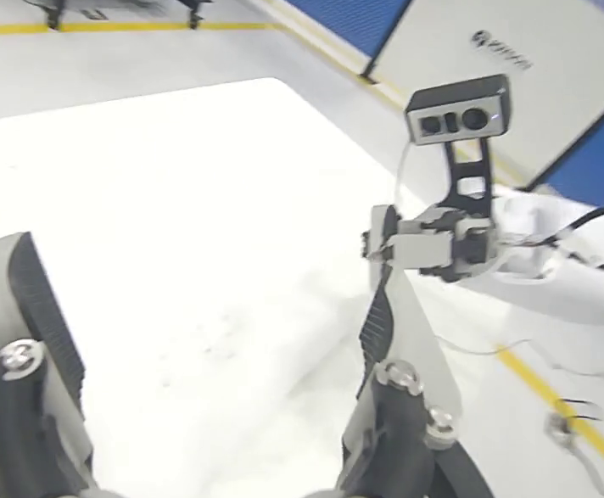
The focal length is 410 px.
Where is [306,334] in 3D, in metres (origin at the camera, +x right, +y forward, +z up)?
(0.005, 0.436, -0.091)

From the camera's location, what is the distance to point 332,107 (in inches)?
105.48

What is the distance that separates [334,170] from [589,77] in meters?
2.708

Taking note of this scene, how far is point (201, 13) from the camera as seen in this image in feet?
8.900

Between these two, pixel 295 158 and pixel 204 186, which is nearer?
pixel 204 186

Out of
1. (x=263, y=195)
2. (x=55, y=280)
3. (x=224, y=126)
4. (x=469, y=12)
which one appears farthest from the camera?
(x=469, y=12)

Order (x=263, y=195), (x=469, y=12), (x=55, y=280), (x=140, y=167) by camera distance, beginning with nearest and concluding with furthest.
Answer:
(x=55, y=280) < (x=140, y=167) < (x=263, y=195) < (x=469, y=12)

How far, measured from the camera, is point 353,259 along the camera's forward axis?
1.846 feet

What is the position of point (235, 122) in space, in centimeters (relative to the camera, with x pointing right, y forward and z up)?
(-10.3, 63.4, 19.8)

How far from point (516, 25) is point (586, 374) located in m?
2.062

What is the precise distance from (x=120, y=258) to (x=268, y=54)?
2713 mm

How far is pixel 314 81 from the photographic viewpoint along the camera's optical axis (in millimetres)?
2808

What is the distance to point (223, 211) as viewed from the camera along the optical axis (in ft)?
1.612

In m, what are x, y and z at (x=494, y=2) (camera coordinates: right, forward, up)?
(1.177, 2.710, 1.509)

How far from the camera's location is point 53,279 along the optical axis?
0.324 meters

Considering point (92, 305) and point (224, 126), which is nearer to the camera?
point (92, 305)

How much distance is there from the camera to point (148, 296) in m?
0.363

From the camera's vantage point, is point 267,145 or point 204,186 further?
point 267,145

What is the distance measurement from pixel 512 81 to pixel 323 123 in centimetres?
258.4

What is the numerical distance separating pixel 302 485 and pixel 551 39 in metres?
3.113

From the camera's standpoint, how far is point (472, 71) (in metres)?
2.944

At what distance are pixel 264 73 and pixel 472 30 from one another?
54.79 inches

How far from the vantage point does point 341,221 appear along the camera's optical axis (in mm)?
603
